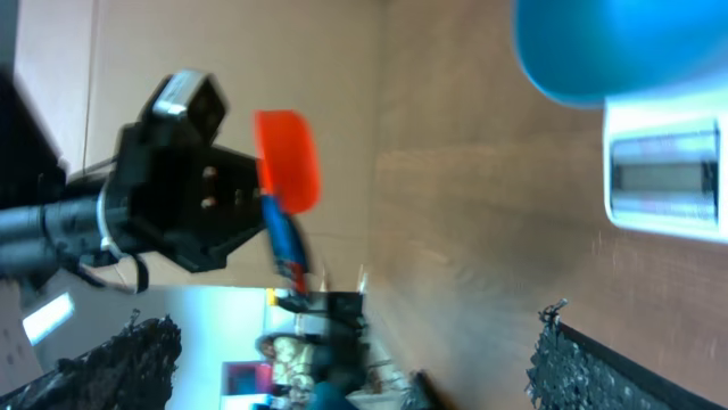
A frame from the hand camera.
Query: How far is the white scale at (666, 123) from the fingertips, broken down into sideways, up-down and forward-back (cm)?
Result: right by 18.8, up by 2.2 and forward by 15.7
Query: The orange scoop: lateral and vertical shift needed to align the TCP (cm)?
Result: left by 3.7 and up by 0.4
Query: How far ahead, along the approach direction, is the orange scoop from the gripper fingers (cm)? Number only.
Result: 10.7
